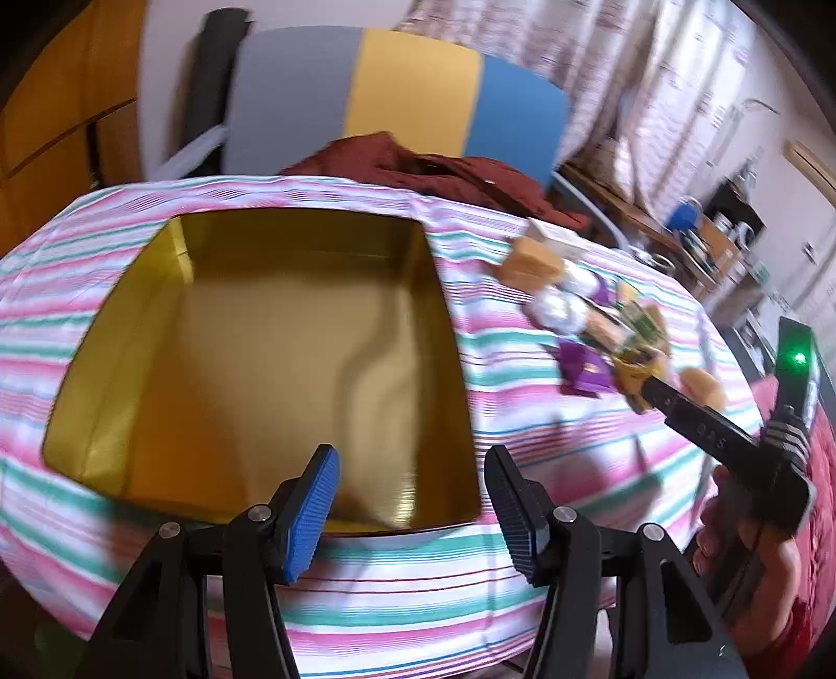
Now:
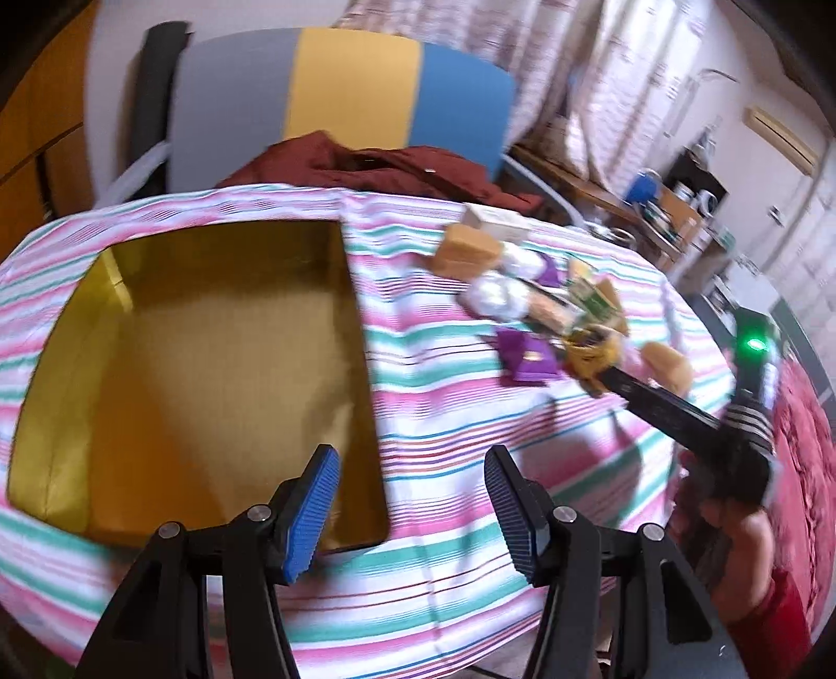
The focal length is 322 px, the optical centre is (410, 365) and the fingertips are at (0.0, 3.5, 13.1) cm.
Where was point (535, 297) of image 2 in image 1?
[592, 315]
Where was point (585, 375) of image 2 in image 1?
[632, 391]
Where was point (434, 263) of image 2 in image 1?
[501, 272]
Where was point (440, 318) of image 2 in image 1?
[507, 324]
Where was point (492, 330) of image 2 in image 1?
[554, 341]
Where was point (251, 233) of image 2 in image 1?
[328, 221]
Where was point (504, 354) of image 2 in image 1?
[564, 364]
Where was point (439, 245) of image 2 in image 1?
[507, 256]
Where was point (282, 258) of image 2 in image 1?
[358, 251]
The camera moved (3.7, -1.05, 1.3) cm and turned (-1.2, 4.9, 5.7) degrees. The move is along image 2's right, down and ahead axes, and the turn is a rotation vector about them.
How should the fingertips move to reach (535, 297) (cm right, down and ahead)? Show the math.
In image 1: (592, 315)
Lens distortion: too large to triangulate
Depth ≈ 33.3 cm
Right of the camera ≈ 13.9 cm
Down from the camera ≈ -7.5 cm
Offset = (right, down, depth) − fingertips = (13.9, -7.5, 33.3) − (0.0, 3.5, 13.1) = (13.9, -11.0, 20.2) cm
Between the fingers? no
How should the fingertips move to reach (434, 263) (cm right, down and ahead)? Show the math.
In image 1: (501, 272)
Lens distortion: too large to triangulate
Depth ≈ 33.8 cm
Right of the camera ≈ 2.6 cm
Down from the camera ≈ -11.2 cm
Offset = (right, down, depth) − fingertips = (2.6, -11.2, 33.8) − (0.0, 3.5, 13.1) = (2.6, -14.7, 20.7) cm
Between the fingers? no
